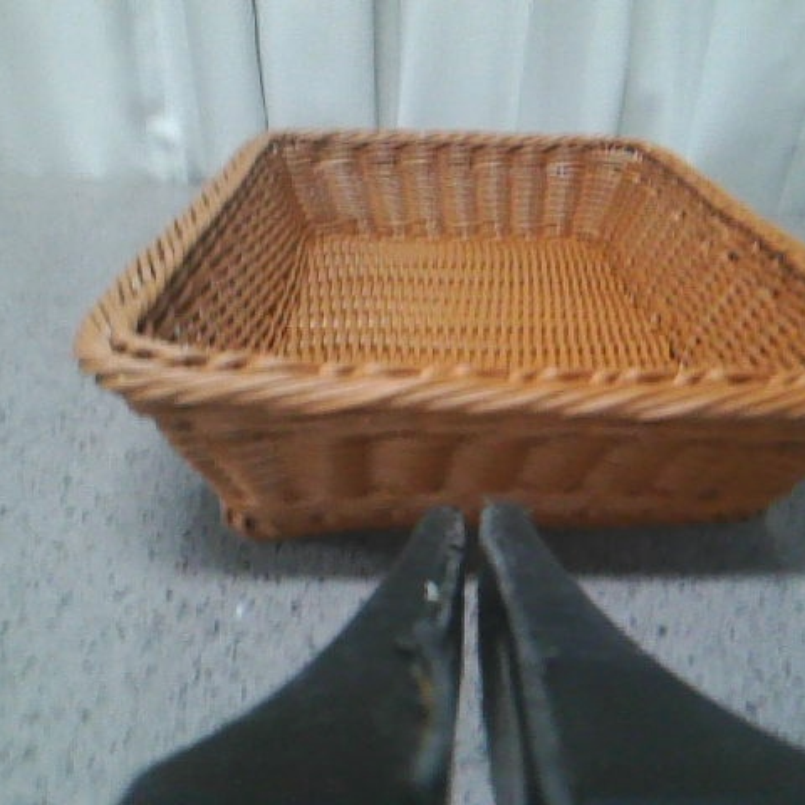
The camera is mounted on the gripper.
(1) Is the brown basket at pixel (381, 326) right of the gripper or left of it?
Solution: left
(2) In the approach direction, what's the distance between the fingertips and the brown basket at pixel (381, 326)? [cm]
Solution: ~25.7 cm
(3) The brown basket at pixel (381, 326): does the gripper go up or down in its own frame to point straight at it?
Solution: down
